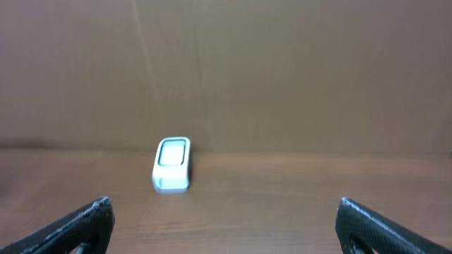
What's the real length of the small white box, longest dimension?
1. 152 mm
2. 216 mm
1.
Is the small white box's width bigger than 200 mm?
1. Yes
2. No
2.
